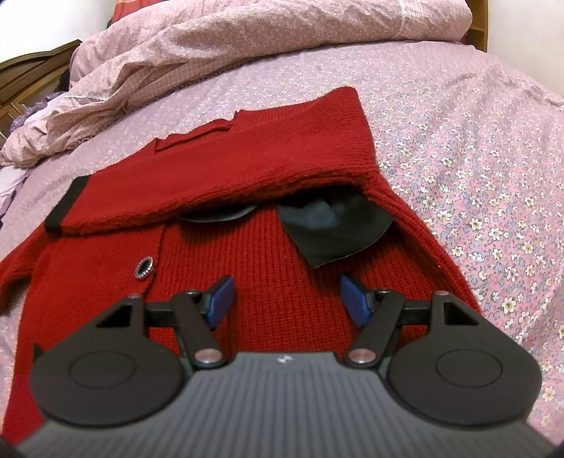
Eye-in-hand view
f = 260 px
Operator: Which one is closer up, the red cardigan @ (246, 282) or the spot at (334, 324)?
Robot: The spot at (334, 324)
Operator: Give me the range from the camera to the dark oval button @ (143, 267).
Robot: 185 mm
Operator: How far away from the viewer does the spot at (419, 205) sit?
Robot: 185 mm
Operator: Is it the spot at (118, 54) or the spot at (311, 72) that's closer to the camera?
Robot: The spot at (311, 72)
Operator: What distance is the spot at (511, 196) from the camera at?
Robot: 164 mm
